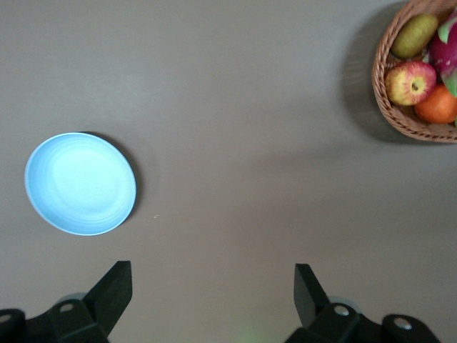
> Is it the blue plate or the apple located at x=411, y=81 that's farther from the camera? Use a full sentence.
Measured from the camera, the farther of the blue plate and the apple located at x=411, y=81 is the blue plate.
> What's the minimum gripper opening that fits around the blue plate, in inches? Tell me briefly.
The true width of the blue plate is 7.8 inches.
